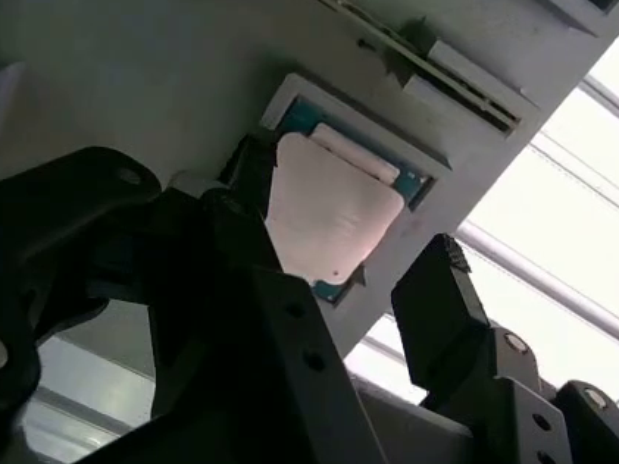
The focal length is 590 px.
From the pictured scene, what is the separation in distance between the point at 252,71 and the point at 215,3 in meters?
0.021

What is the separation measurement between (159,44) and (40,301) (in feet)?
0.328

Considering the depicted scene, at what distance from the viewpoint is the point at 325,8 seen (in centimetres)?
16.3

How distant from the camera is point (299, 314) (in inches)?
3.56

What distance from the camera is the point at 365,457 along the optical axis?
6.9cm

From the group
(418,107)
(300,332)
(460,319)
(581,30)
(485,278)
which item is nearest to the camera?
(300,332)

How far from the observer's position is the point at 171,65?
6.73 inches

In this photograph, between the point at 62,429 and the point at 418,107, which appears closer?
the point at 418,107

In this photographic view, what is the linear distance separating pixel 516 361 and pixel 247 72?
109 millimetres

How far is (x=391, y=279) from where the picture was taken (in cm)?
20.5

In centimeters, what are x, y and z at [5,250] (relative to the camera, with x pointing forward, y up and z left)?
(7.9, -0.3, 4.2)

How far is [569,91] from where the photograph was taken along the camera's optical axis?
0.173 m

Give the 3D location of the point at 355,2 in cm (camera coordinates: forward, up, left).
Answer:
(16.2, 6.4, -1.3)

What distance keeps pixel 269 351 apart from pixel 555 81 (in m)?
0.135

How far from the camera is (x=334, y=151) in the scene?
0.169 m

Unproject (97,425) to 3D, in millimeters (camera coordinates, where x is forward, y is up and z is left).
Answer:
(252, -85, 93)

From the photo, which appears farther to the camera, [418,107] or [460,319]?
[418,107]

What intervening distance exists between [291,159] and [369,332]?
0.281 ft

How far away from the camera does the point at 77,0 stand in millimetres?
163

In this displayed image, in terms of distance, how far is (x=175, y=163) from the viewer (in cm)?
18.5

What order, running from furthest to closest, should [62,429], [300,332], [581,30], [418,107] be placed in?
1. [62,429]
2. [418,107]
3. [581,30]
4. [300,332]

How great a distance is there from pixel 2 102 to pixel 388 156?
0.117 m

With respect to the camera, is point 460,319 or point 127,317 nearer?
point 460,319
